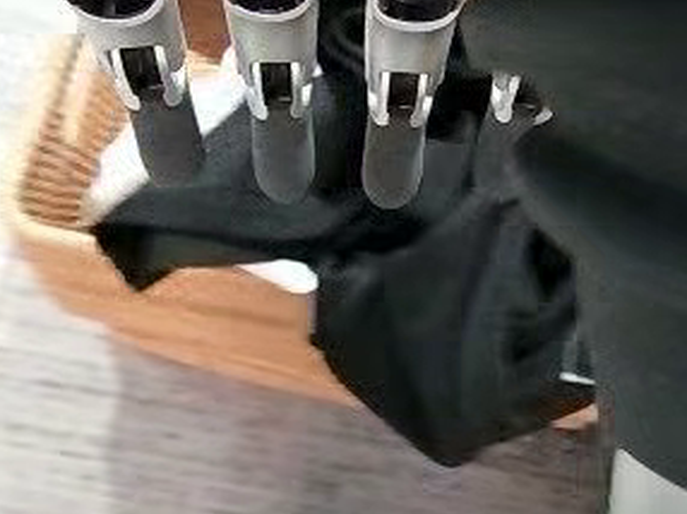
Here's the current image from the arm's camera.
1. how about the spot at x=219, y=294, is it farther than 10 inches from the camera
Yes.
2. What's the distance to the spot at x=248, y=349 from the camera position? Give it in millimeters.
Looks like 486 millimeters.
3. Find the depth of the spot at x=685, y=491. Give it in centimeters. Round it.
7 centimeters or so.
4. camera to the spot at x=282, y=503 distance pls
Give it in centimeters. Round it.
It's roughly 54 centimeters from the lens.
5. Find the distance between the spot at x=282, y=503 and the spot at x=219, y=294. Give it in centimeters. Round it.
Estimated: 22 centimeters.
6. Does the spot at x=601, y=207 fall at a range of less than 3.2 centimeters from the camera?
No.
